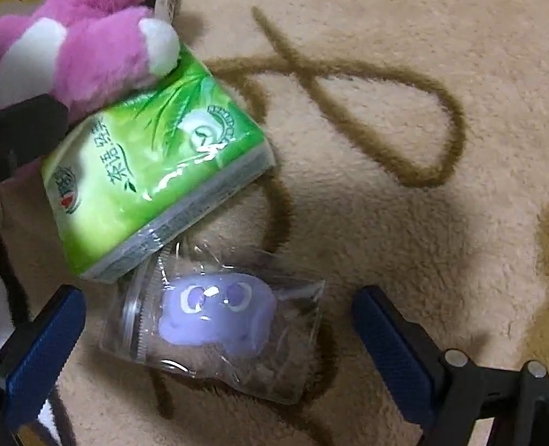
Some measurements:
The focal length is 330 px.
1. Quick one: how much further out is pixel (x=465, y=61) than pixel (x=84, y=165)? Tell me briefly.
Around 0.023 meters, I think.
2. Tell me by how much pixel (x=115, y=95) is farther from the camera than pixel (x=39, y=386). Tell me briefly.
Around 0.028 meters deeper.
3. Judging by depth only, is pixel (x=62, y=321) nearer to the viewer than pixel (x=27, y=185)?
yes
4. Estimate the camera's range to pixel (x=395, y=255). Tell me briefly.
Approximately 0.115 meters.
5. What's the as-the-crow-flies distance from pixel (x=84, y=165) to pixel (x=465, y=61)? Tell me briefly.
That's roughly 0.157 meters.
